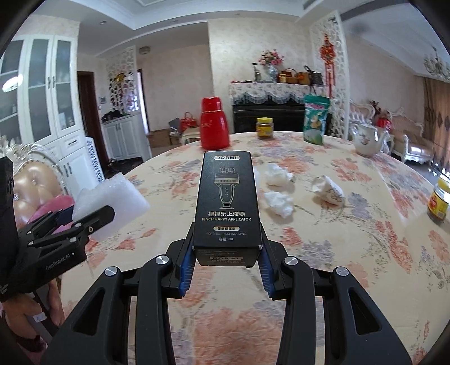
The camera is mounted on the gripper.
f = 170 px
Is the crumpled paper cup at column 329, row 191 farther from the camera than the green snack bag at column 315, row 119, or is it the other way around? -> the green snack bag
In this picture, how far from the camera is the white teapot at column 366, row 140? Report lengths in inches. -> 21.6in
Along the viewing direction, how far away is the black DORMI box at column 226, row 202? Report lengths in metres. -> 0.106m
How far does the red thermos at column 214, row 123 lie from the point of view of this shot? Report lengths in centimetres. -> 70.2cm
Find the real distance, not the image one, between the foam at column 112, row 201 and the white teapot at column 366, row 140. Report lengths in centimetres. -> 84.7cm
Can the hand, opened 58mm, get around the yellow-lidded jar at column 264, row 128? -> no
